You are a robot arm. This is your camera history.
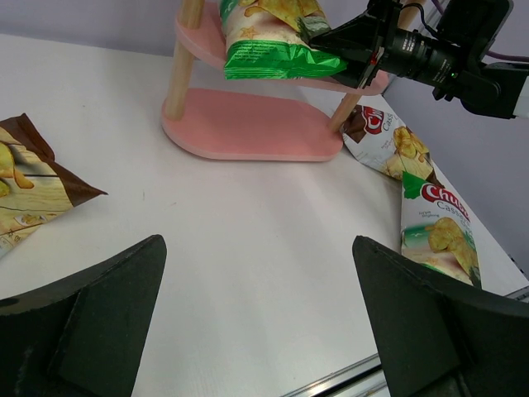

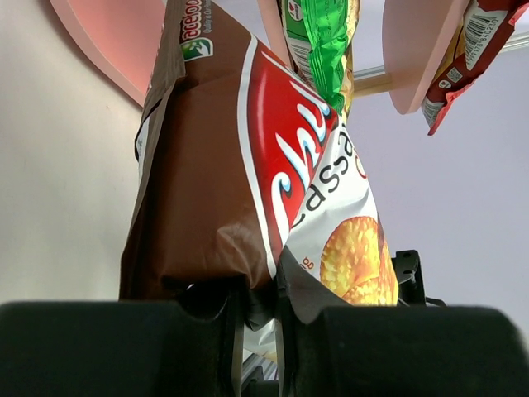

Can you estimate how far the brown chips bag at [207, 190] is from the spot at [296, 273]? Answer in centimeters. 3.6 centimeters.
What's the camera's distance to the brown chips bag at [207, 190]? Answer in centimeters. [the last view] 9.2 centimeters.
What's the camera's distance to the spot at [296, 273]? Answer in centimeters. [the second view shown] 9.6 centimeters.
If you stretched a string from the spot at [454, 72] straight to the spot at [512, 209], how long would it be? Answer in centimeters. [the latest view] 64.5 centimeters.
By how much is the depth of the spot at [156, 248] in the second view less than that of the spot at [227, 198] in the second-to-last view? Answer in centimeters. 45.5 centimeters.
